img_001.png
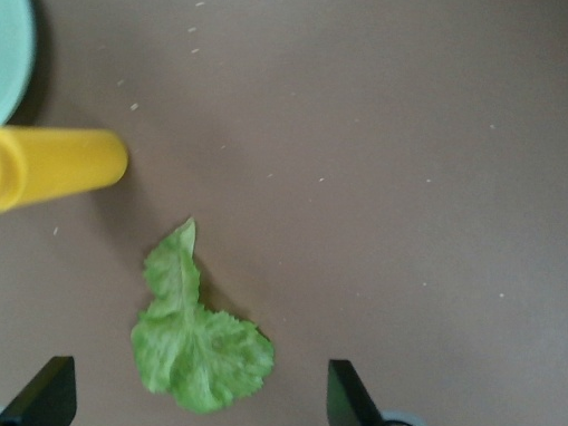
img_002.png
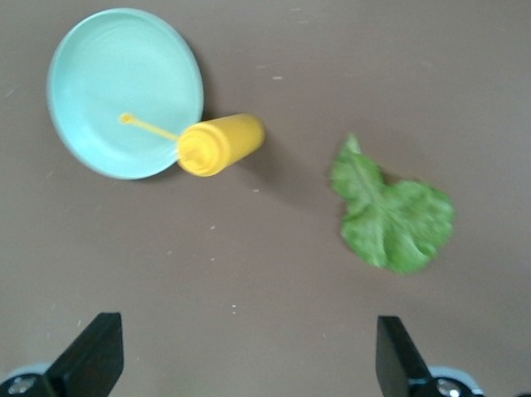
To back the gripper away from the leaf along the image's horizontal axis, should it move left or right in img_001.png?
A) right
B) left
A) right

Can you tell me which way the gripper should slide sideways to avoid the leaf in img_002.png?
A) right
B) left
B) left

